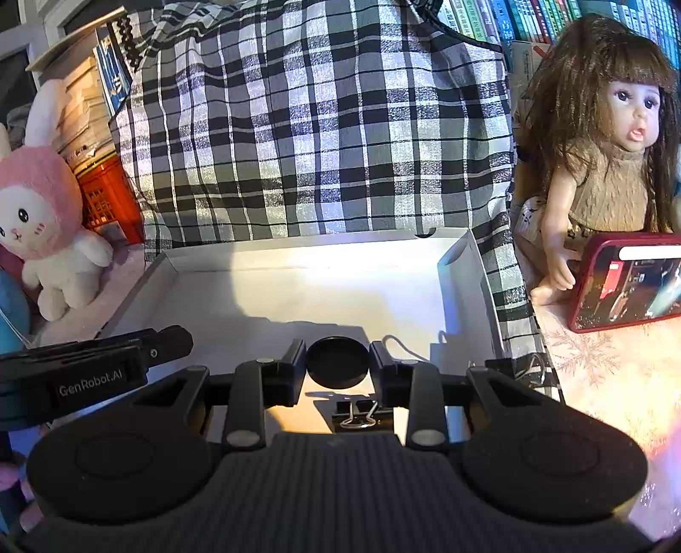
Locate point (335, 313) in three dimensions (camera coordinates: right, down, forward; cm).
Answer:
(-0.1, 3.2, 24.0)

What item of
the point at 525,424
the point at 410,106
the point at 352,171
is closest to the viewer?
the point at 525,424

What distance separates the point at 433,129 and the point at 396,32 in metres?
0.089

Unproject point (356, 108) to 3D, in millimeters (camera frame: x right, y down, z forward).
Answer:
(16, -133, 235)

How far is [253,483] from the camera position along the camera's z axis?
0.043m

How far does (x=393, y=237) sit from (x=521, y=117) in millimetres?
170

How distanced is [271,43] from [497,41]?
9.48 inches

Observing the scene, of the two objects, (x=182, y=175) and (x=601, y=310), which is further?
(x=182, y=175)

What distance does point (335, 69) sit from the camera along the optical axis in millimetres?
226

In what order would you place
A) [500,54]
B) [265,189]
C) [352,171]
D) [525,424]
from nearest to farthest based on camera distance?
[525,424]
[500,54]
[352,171]
[265,189]

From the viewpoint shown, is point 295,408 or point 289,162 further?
point 289,162

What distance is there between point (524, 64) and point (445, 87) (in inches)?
5.00

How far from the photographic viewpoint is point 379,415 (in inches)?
6.18

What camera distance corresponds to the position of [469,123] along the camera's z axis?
21.5cm

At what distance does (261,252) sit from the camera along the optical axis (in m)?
0.280

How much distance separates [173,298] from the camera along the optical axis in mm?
293

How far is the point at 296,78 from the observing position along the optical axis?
0.236 meters

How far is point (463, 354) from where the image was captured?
0.609 ft

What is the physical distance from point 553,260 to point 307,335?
19.2 cm

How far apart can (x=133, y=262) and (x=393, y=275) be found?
0.347 metres

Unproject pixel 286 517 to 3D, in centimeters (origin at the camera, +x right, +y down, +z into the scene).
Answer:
(-0.8, 3.7, 3.7)

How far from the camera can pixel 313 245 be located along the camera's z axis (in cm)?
26.7

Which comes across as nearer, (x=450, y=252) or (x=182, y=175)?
(x=450, y=252)
